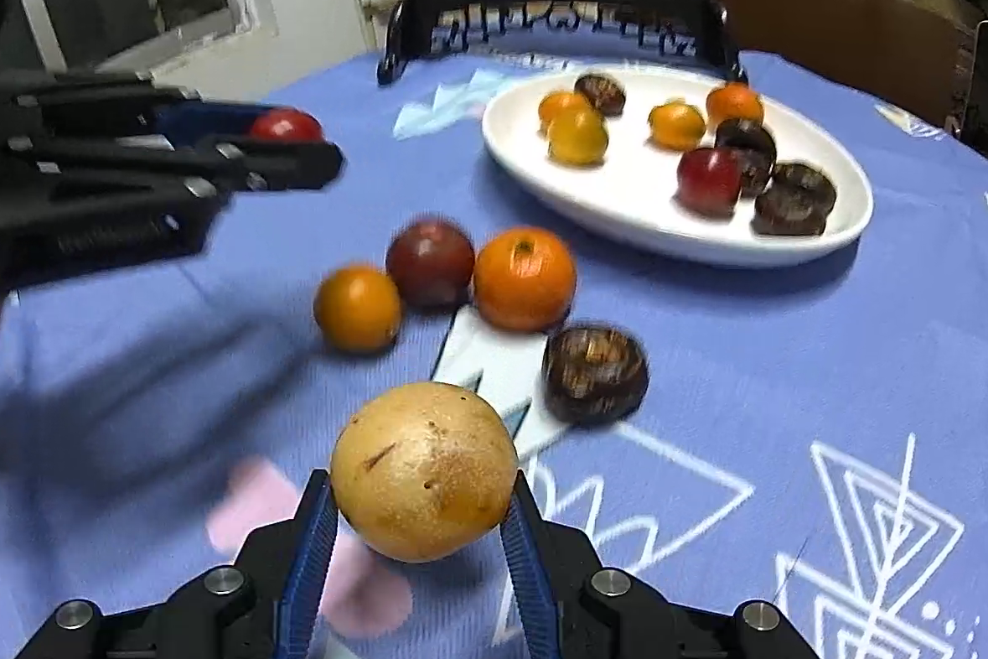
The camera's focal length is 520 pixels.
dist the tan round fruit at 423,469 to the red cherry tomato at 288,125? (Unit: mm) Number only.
129
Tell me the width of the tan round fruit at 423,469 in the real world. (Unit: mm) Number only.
39
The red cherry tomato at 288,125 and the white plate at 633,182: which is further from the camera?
white plate
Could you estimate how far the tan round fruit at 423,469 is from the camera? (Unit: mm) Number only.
98
